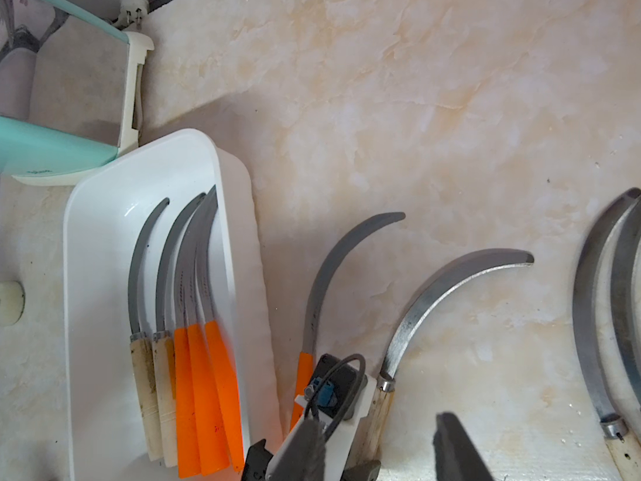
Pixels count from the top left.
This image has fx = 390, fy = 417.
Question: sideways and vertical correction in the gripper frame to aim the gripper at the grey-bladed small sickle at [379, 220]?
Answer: left 0.3 cm / down 9.2 cm

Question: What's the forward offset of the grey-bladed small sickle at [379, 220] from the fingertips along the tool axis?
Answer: 29.1 cm

